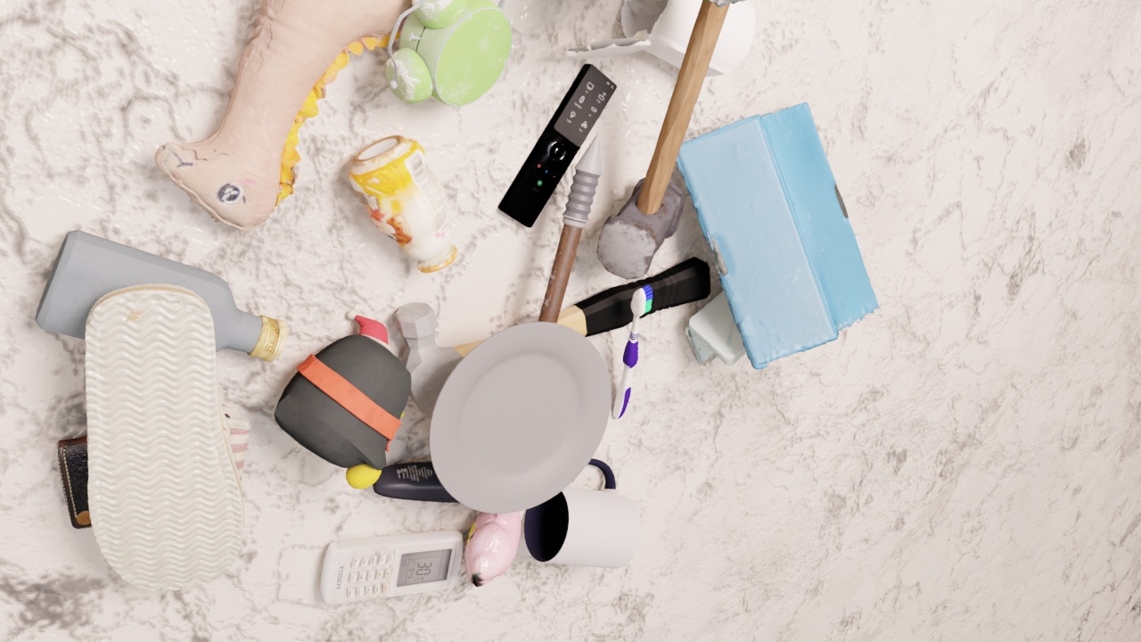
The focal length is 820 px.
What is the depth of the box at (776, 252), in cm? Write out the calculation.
Edges: (736, 121), (816, 347)
True span ≈ 23.4 cm
Apparent span = sqrt((816 - 736)^2 + (347 - 121)^2) = 240 px
Depth = focal length * true span / apparent span = 820 * 23.4 / 240 = 80.0 cm
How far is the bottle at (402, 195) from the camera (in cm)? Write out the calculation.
Edges: (374, 141), (438, 270)
True span ≈ 11.6 cm
Apparent span = sqrt((438 - 374)^2 + (270 - 141)^2) = 144 px
Depth = focal length * true span / apparent span = 820 * 11.6 / 144 = 66.1 cm
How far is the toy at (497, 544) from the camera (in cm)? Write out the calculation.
Edges: (497, 514), (482, 585)
True span ≈ 7.2 cm
Apparent span = sqrt((497 - 482)^2 + (585 - 514)^2) = 73 px
Depth = focal length * true span / apparent span = 820 * 7.2 / 73 = 80.9 cm
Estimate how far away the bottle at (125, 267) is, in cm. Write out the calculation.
Edges: (48, 276), (280, 349)
True span ≈ 17.9 cm
Apparent span = sqrt((280 - 48)^2 + (349 - 276)^2) = 243 px
Depth = focal length * true span / apparent span = 820 * 17.9 / 243 = 60.4 cm
